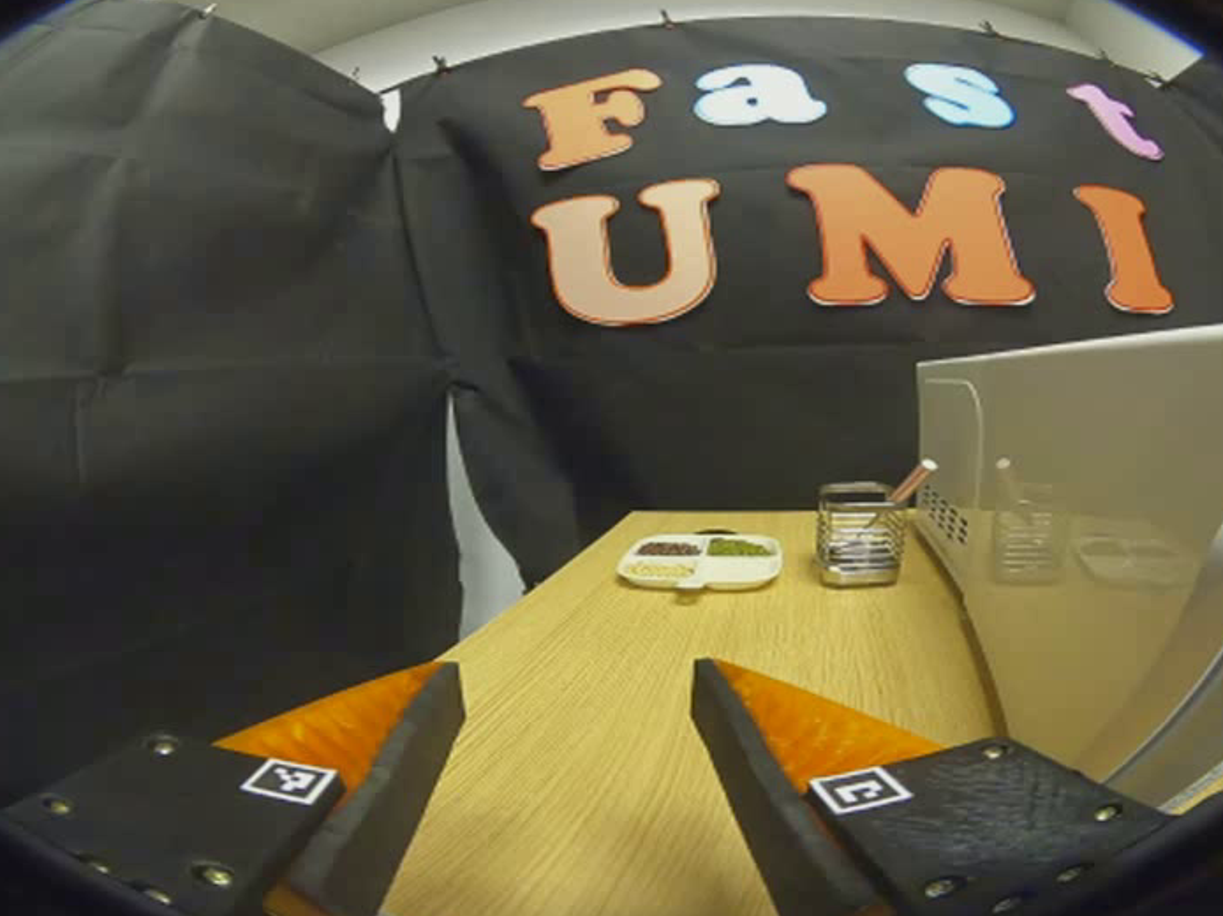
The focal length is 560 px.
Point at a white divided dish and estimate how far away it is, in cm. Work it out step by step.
Location: (702, 569)
Edges: (619, 562), (781, 562)
Size in pixels = 781 − 619 = 162 px
Physical size ≈ 17.7 cm
Distance from the camera = focal length × physical size ÷ size in pixels = 560 × 17.7 ÷ 162 = 61.2 cm
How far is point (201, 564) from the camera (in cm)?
65.2
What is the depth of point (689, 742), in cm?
28.4
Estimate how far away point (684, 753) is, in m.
0.274
